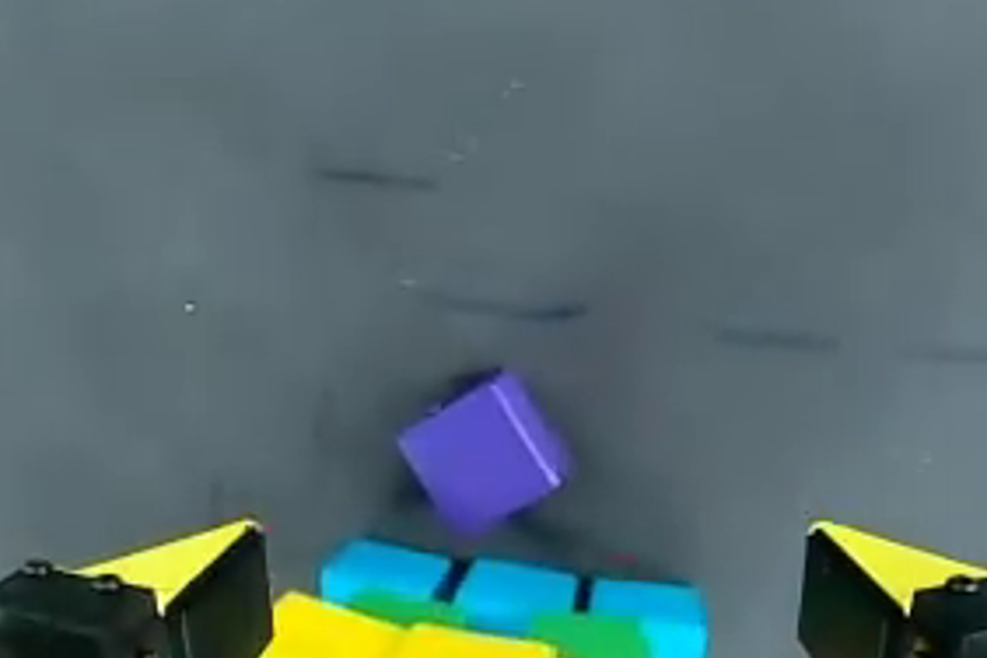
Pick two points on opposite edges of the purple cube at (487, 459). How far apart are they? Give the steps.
True size ≈ 3.1 cm
Endpoints: (449, 401), (521, 509)
Apparent size = √((521 − 449)² + (509 − 401)²) = 130 px
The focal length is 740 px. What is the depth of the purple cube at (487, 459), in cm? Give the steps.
Depth = focal length × true size / apparent size = 740 × 3.1 / 130 = 17.6 cm
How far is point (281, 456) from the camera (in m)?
0.209
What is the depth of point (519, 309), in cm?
20.2
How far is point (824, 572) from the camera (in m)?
0.104
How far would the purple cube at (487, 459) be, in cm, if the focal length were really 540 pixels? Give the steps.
Depth = focal length × true size / apparent size = 540 × 3.1 / 130 = 12.9 cm
